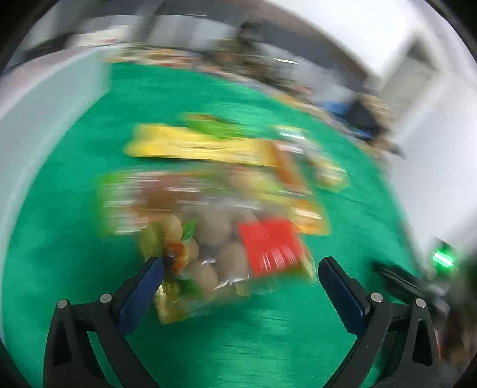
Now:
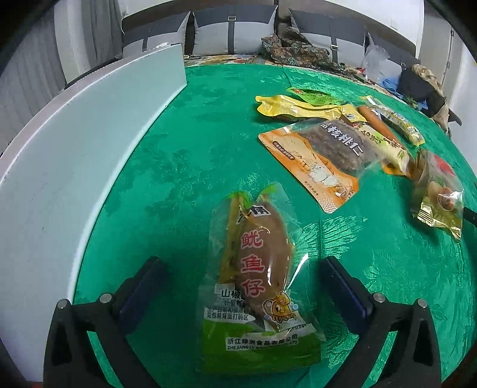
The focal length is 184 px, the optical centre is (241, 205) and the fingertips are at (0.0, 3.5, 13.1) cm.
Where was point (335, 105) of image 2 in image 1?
[238, 142]
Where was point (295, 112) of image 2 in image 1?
[174, 152]
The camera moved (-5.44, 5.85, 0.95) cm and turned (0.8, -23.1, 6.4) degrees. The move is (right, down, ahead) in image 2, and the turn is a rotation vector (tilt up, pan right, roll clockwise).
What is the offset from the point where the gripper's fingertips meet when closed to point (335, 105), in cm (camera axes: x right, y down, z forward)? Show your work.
Same point in image 1: (238, 142)
Lens distortion: too large to triangulate
Estimated depth ≈ 21.1 cm
Right of the camera ≈ 13.6 cm
Down from the camera ≈ -14.4 cm
Offset = (right, down, depth) - fingertips = (13.6, -14.4, 21.1) - (0.0, 3.5, 13.1) = (13.6, -17.9, 8.0) cm
Would closing now pinch that exact spot? no
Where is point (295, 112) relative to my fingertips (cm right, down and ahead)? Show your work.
Same point in image 1: (174, 152)
Lens distortion: too large to triangulate
Estimated depth ≈ 20.0 cm
Right of the camera ≈ 6.7 cm
Down from the camera ≈ -11.5 cm
Offset = (right, down, depth) - fingertips = (6.7, -11.5, 20.0) - (0.0, 3.5, 13.1) = (6.7, -15.0, 6.9) cm
Would closing now pinch that exact spot? no
